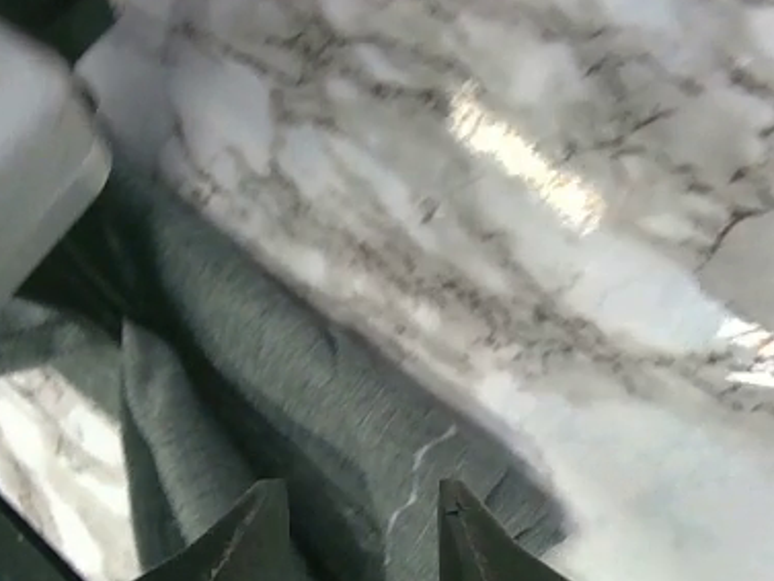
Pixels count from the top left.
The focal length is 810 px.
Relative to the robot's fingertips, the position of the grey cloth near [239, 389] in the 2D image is higher.
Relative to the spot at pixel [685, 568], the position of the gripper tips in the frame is higher.
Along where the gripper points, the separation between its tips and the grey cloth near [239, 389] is 9.0 centimetres.
